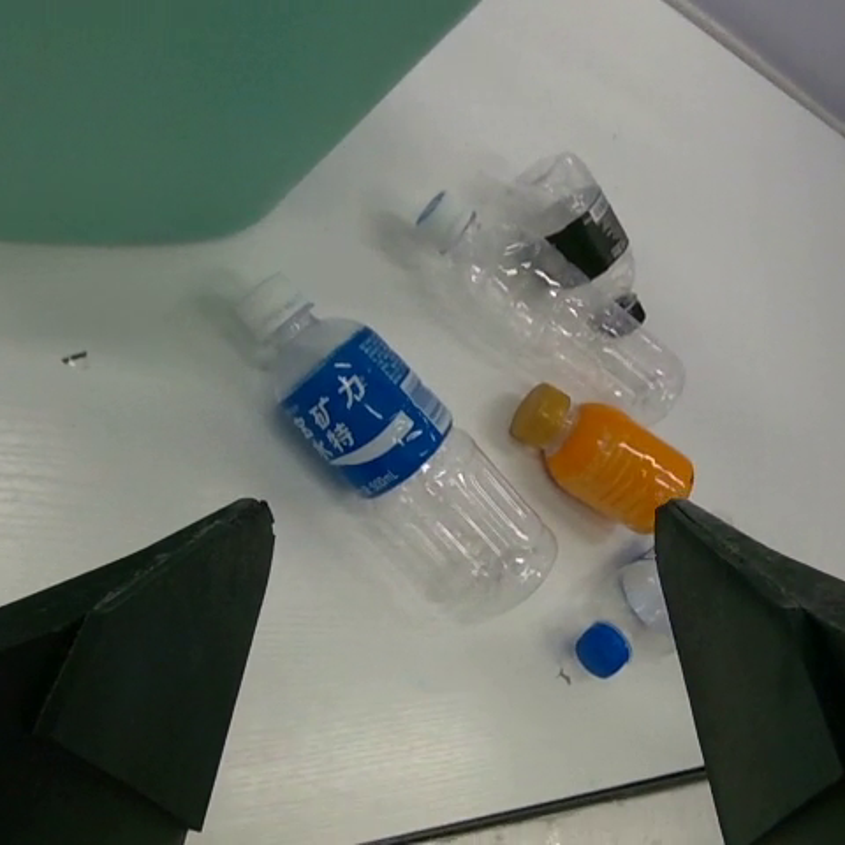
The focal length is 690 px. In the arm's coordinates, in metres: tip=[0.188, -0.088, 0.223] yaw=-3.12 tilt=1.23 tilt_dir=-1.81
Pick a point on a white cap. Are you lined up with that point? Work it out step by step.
White cap: at (277, 298)
Where the gripper would land if it went straight down: (204, 564)
Offset right in the picture ≈ 0.011 m
Offset up in the picture ≈ 0.124 m
Picture right, in the arm's axes = (cos(yaw), sin(yaw)) = (cos(-3.12), sin(-3.12)) = (-1.000, -0.022)
Picture up, in the arm's axes = (-sin(yaw), cos(yaw)) = (0.022, -1.000)
Move = offset right × picture right + offset up × picture up = 0.011 × (-1.000, -0.022) + 0.124 × (0.022, -1.000) = (-0.008, -0.124) m
Goal = tip + move = (0.188, -0.088) + (-0.008, -0.124) = (0.180, -0.212) m
Length of the move = √((-0.008)² + (-0.124)²) = 0.124 m
Lined up (within 0.02 m)? 0.124 ≥ 0.02, so no
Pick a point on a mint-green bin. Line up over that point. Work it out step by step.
Mint-green bin: at (88, 122)
Where the gripper would land if it went straight down: (204, 564)
Offset right in the picture ≈ -0.078 m
Offset up in the picture ≈ 0.139 m
Picture right, in the arm's axes = (cos(yaw), sin(yaw)) = (cos(-3.12), sin(-3.12)) = (-1.000, -0.022)
Picture up, in the arm's axes = (-sin(yaw), cos(yaw)) = (0.022, -1.000)
Move = offset right × picture right + offset up × picture up = -0.078 × (-1.000, -0.022) + 0.139 × (0.022, -1.000) = (0.081, -0.137) m
Goal = tip + move = (0.188, -0.088) + (0.081, -0.137) = (0.269, -0.225) m
Length of the move = √(0.081² + (-0.137)²) = 0.159 m
Already lined up (within 0.02 m)? 0.159 ≥ 0.02, so no
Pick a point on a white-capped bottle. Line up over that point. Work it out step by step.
White-capped bottle: at (514, 294)
Where the gripper would land if it went straight down: (204, 564)
Offset right in the picture ≈ 0.177 m
Offset up in the picture ≈ 0.184 m
Picture right, in the arm's axes = (cos(yaw), sin(yaw)) = (cos(-3.12), sin(-3.12)) = (-1.000, -0.022)
Picture up, in the arm's axes = (-sin(yaw), cos(yaw)) = (0.022, -1.000)
Move = offset right × picture right + offset up × picture up = 0.177 × (-1.000, -0.022) + 0.184 × (0.022, -1.000) = (-0.173, -0.188) m
Goal = tip + move = (0.188, -0.088) + (-0.173, -0.188) = (0.015, -0.276) m
Length of the move = √((-0.173)² + (-0.188)²) = 0.255 m
Already lined up (within 0.02 m)? 0.255 ≥ 0.02, so no
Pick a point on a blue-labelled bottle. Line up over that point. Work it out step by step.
Blue-labelled bottle: at (476, 546)
Where the gripper would land if it went straight down: (204, 564)
Offset right in the picture ≈ 0.148 m
Offset up in the picture ≈ 0.016 m
Picture right, in the arm's axes = (cos(yaw), sin(yaw)) = (cos(-3.12), sin(-3.12)) = (-1.000, -0.022)
Picture up, in the arm's axes = (-sin(yaw), cos(yaw)) = (0.022, -1.000)
Move = offset right × picture right + offset up × picture up = 0.148 × (-1.000, -0.022) + 0.016 × (0.022, -1.000) = (-0.148, -0.019) m
Goal = tip + move = (0.188, -0.088) + (-0.148, -0.019) = (0.040, -0.107) m
Length of the move = √((-0.148)² + (-0.019)²) = 0.149 m
Already lined up (within 0.02 m)? 0.149 ≥ 0.02, so no
